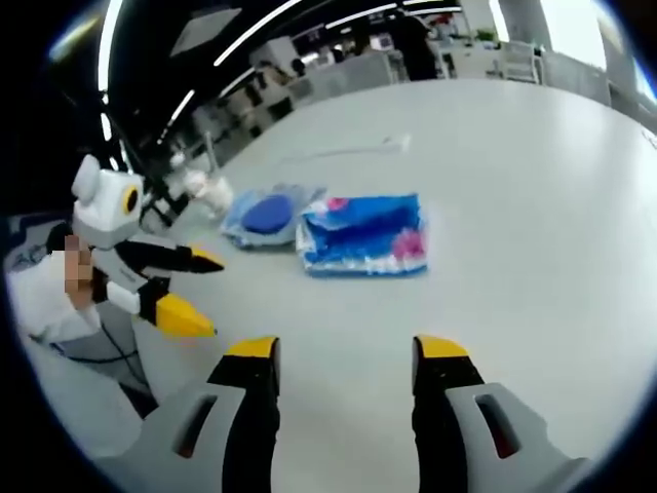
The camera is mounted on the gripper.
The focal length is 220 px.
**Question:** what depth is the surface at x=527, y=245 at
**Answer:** 14.9 centimetres.

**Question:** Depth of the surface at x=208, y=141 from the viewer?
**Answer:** 128.2 centimetres.

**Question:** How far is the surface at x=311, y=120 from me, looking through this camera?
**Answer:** 68.1 centimetres.

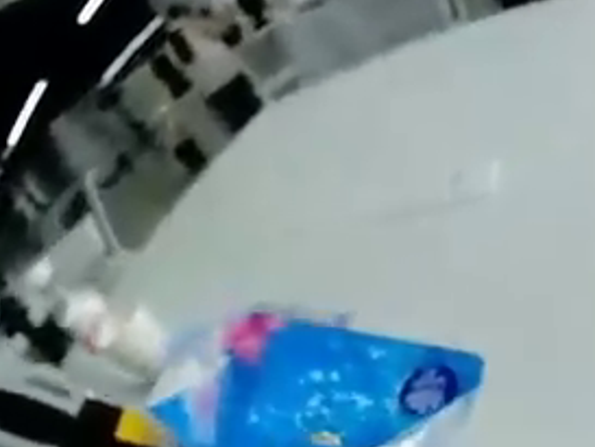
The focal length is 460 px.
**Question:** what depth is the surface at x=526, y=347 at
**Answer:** 22.7 centimetres.

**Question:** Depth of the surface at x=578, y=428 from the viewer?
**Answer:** 17.2 centimetres.

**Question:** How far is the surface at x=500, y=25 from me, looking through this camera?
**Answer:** 70.6 centimetres.

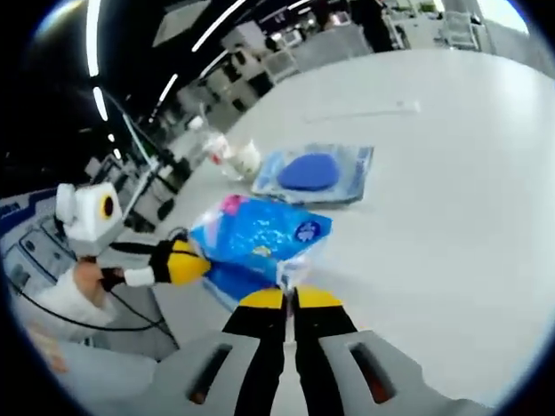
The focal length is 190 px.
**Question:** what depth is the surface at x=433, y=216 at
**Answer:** 15.6 centimetres.

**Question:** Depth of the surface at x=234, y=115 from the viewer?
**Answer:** 380.8 centimetres.

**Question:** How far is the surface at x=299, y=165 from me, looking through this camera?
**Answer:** 31.6 centimetres.

